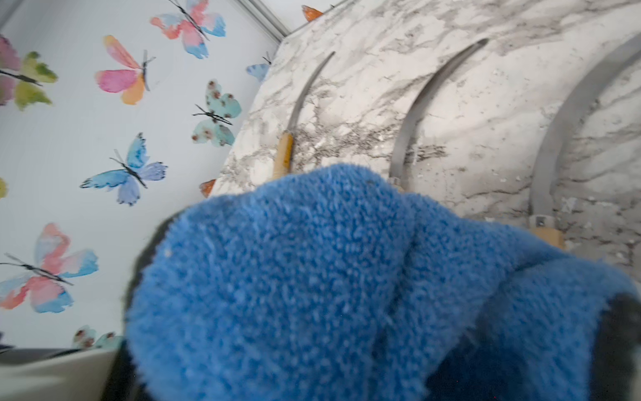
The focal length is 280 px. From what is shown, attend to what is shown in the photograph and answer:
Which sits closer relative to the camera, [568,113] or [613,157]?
[613,157]

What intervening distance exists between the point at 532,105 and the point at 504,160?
0.05 meters

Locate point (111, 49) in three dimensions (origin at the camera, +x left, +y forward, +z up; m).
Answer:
(0.402, 0.591, 0.274)

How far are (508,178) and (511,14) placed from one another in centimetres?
16.7

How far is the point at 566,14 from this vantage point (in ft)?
0.69

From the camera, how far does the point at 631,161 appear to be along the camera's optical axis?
148mm

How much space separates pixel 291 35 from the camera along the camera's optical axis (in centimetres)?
69.9

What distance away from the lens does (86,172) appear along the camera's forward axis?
58.9 cm

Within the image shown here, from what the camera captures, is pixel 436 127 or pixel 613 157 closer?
pixel 613 157

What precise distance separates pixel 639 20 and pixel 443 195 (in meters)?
0.17

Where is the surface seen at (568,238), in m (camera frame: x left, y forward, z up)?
(-0.153, 0.158, -0.022)

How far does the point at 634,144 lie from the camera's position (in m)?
0.15

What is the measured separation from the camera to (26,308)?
0.56m

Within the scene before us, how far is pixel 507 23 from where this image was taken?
0.822 ft

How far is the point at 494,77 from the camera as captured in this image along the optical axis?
23.8cm

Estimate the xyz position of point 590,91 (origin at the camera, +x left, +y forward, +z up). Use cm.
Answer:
(-19.0, 17.7, 7.1)

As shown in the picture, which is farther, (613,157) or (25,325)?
(25,325)

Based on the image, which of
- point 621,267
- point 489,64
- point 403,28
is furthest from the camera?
point 403,28

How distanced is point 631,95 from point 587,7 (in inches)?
3.58

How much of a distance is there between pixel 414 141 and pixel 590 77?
0.14 metres

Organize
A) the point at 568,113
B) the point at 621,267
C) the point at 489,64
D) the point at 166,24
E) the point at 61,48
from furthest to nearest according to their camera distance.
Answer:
the point at 166,24 → the point at 61,48 → the point at 489,64 → the point at 568,113 → the point at 621,267

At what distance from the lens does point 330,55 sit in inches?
19.45

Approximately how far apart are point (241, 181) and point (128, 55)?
33.6cm
